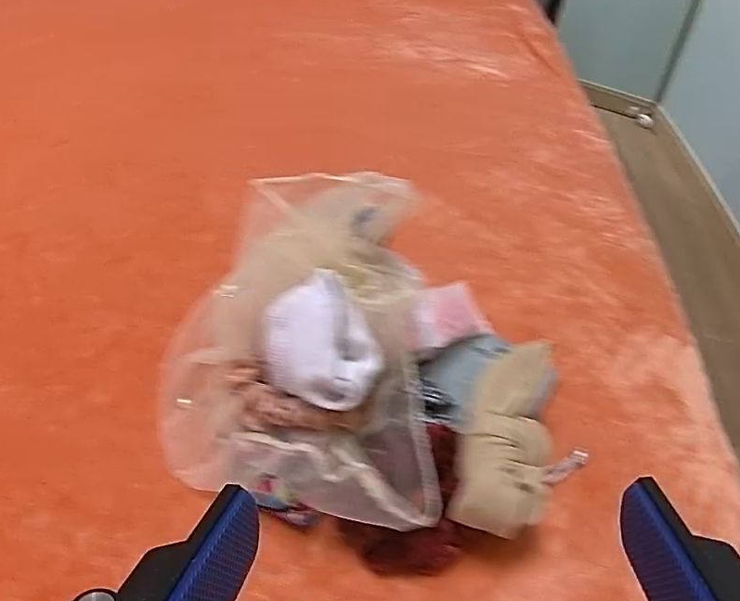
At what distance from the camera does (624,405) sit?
359 mm

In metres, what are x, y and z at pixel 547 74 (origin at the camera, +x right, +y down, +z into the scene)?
(0.245, -0.327, 0.744)

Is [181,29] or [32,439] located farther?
[181,29]

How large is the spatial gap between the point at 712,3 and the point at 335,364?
209.0cm

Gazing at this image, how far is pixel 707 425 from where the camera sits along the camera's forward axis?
0.37 meters

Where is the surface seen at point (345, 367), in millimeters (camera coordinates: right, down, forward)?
(-11, 31, 262)

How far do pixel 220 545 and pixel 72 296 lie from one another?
0.32 metres

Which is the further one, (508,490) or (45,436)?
(45,436)

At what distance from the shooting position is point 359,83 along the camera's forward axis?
24.30 inches

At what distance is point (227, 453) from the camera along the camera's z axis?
10.62 inches

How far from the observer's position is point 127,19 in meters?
0.69

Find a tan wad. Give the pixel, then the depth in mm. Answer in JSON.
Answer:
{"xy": [509, 463], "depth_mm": 267}

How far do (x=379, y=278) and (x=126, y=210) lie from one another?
0.24 metres

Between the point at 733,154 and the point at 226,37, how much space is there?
4.966ft

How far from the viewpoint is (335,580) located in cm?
25.7

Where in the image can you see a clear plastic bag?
(286,324)

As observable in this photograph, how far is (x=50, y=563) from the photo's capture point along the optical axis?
0.768ft

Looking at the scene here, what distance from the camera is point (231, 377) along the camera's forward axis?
0.939 ft

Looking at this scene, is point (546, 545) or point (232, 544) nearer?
point (232, 544)
